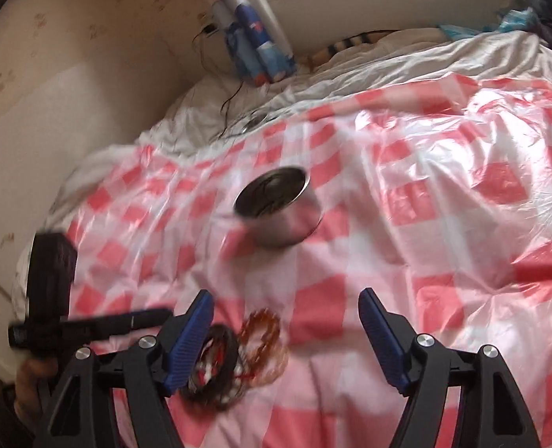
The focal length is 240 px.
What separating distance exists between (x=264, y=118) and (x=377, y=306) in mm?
669

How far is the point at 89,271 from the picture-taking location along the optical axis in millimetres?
349

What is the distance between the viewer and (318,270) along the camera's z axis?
0.218m

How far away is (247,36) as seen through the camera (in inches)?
28.55

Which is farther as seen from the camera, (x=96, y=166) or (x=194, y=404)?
(x=96, y=166)

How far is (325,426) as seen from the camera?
0.355 feet

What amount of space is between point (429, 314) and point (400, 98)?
393 mm

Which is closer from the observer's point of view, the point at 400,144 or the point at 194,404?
the point at 194,404

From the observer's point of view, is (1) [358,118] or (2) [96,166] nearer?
(1) [358,118]

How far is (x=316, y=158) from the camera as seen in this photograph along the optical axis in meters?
0.378

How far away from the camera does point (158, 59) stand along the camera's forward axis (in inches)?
37.33

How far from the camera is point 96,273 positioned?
35.8cm

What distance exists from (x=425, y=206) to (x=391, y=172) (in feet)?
0.230

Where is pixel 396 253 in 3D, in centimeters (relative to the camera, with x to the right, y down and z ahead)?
(9.4, 2.3, 17.3)

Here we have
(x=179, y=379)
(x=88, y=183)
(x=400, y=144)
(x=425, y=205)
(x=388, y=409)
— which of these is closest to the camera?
(x=179, y=379)

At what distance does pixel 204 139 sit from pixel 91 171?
435 millimetres

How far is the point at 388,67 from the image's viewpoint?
52.1 cm

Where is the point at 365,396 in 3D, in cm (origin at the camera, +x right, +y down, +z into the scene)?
(5.0, 9.7, 10.4)

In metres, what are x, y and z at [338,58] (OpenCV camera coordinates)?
(0.225, -0.629, 0.738)

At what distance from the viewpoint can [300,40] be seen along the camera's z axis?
838 mm

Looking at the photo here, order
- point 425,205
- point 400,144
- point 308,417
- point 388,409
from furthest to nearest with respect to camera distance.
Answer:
1. point 400,144
2. point 425,205
3. point 308,417
4. point 388,409

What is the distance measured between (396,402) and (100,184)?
2.094 feet

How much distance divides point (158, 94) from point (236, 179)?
914 mm
